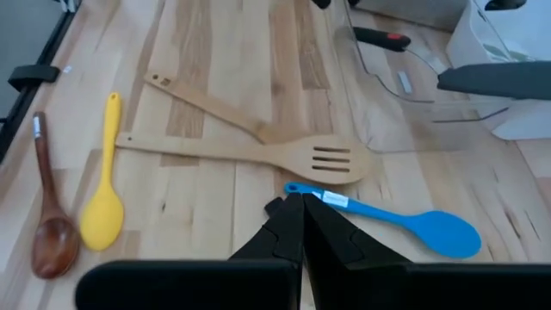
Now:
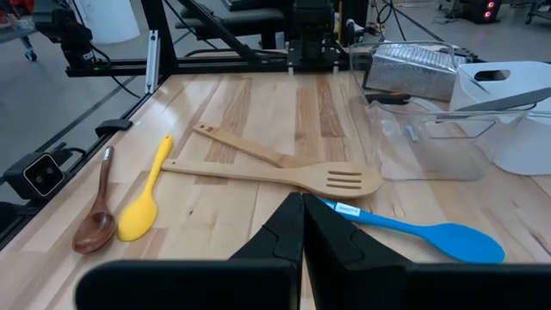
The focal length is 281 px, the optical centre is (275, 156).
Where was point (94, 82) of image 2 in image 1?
out of view
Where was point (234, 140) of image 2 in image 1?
[199, 100]
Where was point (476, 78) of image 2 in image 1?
[486, 7]
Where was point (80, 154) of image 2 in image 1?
[2, 125]
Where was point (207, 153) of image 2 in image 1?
[168, 119]
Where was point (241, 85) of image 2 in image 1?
[196, 2]
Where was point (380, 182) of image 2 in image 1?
[369, 163]
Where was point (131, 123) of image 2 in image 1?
[57, 71]
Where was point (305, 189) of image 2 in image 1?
[289, 171]
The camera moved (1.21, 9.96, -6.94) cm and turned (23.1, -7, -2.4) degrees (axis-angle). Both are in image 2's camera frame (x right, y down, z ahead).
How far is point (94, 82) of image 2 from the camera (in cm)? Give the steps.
Match in image 1: out of view, so can't triangulate
Estimated depth ~ 294.4 cm
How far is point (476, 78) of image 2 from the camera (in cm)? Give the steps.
Match in image 1: (486, 7)
Lens distortion: small
Without the rotation = (486, 7) rotated by (-23.1, 7, 2.4) degrees = (519, 134)
Parallax in y = 134 - 78 = 56 px
Pixels from centre = 134 - 156 = -22 px
Depth = (focal length * move down - pixels from centre * move ahead) / parallax = (281 * 9.96 - (-22) * (-6.94)) / 56 = (2798.76 - 152.68) / 56 = 2646.08 / 56 = 47.3 cm
